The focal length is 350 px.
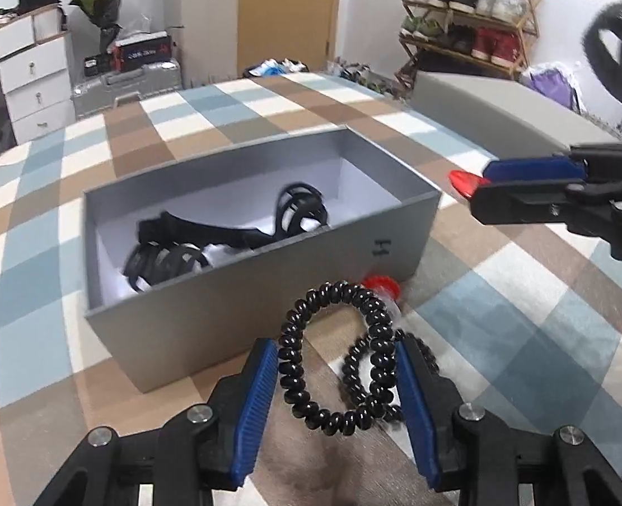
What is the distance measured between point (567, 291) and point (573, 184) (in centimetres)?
15.2

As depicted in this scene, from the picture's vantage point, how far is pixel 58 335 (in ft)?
0.539

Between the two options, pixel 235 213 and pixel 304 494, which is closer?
pixel 304 494

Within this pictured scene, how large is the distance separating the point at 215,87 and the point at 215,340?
48.8 centimetres

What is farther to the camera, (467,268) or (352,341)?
(467,268)

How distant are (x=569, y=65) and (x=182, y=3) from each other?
1663 millimetres

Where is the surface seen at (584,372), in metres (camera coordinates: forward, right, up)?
(0.159, 0.173, -0.075)

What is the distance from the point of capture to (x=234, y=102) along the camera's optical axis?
44.8 centimetres

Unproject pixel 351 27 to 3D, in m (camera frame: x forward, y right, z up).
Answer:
(2.020, 0.251, 1.569)

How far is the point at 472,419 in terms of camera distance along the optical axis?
68mm

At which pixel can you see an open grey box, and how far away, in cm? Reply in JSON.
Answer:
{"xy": [257, 284], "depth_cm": 14.4}

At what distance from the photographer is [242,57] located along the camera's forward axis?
1906mm

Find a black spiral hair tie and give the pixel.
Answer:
[330, 357]

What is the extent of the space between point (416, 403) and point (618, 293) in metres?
0.273

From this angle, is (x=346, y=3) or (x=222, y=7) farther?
(x=346, y=3)

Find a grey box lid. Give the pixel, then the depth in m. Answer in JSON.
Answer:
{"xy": [497, 111], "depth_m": 0.393}

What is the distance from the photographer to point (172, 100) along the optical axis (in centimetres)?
46.4

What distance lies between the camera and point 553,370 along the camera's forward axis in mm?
162

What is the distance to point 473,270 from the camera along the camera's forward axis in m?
0.223

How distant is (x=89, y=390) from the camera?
143mm
